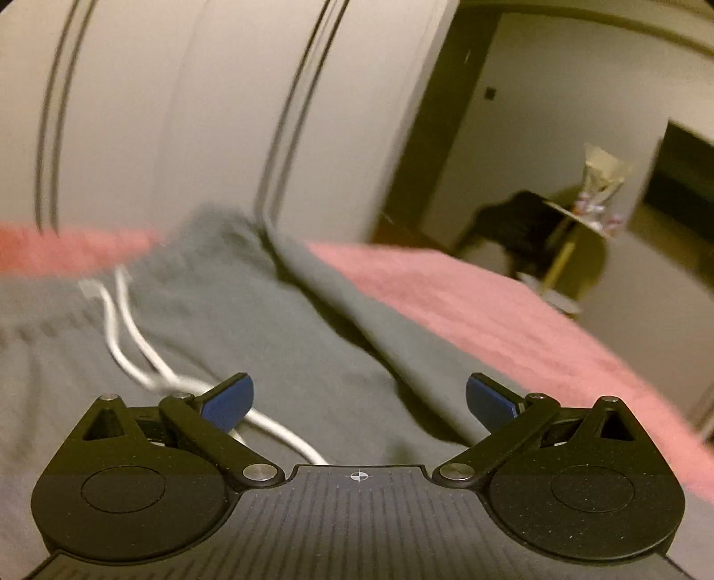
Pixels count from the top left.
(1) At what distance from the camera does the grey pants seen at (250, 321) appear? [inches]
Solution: About 10 inches.
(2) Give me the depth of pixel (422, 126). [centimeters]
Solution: About 262 centimeters.
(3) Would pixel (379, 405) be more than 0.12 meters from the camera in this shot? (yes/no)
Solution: Yes.
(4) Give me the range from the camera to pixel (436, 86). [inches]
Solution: About 98 inches.
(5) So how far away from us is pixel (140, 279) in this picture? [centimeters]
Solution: About 24 centimeters.
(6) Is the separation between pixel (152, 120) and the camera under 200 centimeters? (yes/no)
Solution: Yes.
